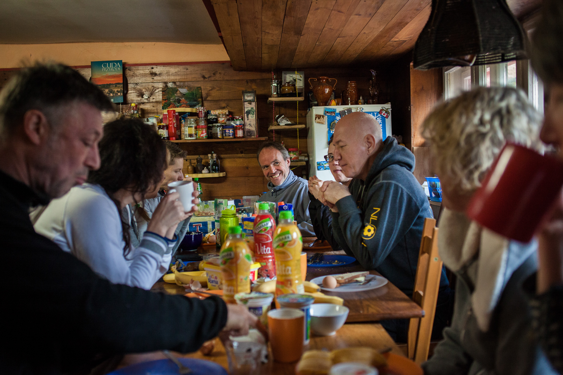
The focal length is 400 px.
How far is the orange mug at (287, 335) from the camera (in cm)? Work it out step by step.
Endpoints: (285, 307), (285, 362)
Physical size ≈ 12.0 cm
Apparent size = 362 - 307 = 55 px
Distance from the camera = focal length × physical size / apparent size = 400 × 12.0 / 55 = 87.3 cm
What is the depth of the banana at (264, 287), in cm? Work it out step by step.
Endpoints: (253, 288), (275, 288)
Physical size ≈ 7.0 cm
Apparent size = 275 - 253 = 22 px
Distance from the camera = focal length × physical size / apparent size = 400 × 7.0 / 22 = 127.3 cm
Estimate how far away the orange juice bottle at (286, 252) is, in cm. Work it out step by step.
Endpoints: (285, 210), (290, 293)
Physical size ≈ 24.2 cm
Apparent size = √((290 - 285)² + (293 - 210)²) = 83 px
Distance from the camera = focal length × physical size / apparent size = 400 × 24.2 / 83 = 116.6 cm
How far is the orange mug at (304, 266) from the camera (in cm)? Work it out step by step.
Endpoints: (303, 251), (304, 280)
Physical size ≈ 10.5 cm
Apparent size = √((304 - 303)² + (280 - 251)²) = 29 px
Distance from the camera = focal length × physical size / apparent size = 400 × 10.5 / 29 = 144.8 cm
